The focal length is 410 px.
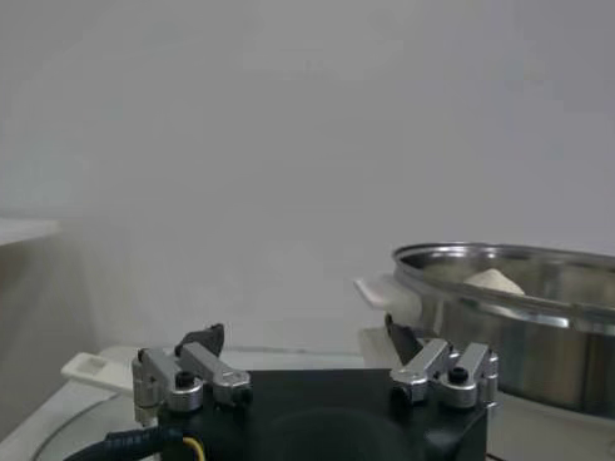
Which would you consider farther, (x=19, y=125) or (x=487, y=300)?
(x=19, y=125)

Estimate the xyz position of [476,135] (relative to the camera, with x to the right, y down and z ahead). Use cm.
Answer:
(26.5, -14.8, 66.0)

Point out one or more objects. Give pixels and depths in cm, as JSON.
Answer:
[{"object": "steamer", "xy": [546, 328], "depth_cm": 28.1}]

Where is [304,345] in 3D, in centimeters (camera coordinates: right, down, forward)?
(-0.5, 19.7, 70.8)

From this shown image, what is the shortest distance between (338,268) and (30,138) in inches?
21.58

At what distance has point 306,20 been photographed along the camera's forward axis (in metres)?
0.628

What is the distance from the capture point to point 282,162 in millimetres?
659

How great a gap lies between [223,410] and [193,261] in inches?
21.66

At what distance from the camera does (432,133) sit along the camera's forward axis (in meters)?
0.658

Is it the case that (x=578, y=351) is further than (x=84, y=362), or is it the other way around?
(x=84, y=362)

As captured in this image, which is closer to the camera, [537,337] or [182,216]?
[537,337]

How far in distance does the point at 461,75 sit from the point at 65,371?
0.662 m

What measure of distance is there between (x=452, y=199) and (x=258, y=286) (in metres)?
0.347

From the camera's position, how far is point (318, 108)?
25.52 inches

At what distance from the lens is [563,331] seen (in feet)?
0.908

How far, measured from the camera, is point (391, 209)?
0.675 m

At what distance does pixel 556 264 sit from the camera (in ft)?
1.638

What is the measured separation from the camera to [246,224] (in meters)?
0.674
